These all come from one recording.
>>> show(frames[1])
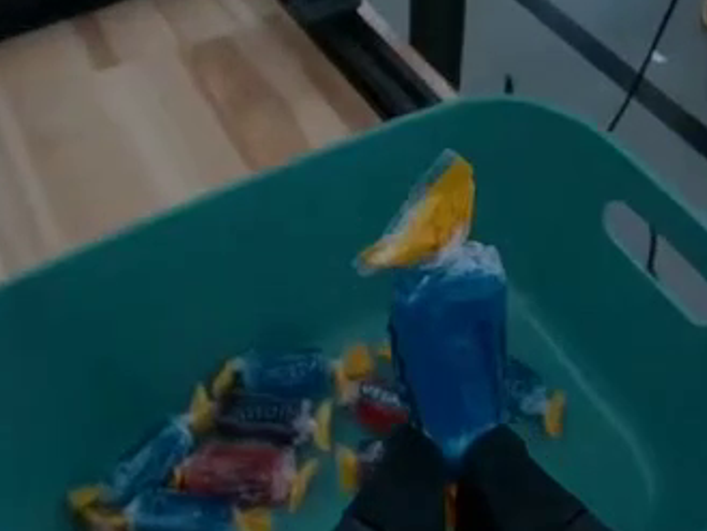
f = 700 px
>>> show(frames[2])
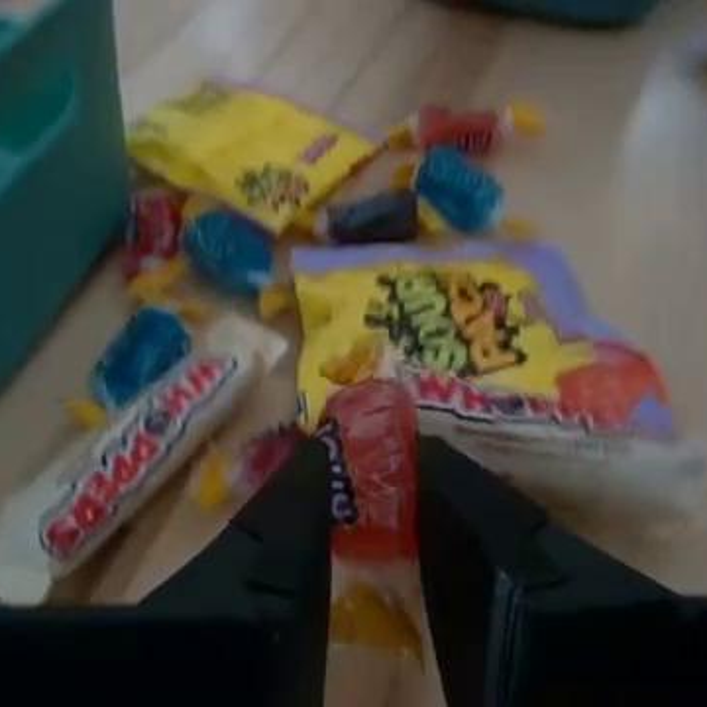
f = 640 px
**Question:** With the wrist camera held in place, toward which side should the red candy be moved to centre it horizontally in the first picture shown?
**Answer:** right

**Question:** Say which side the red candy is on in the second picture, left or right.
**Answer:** left

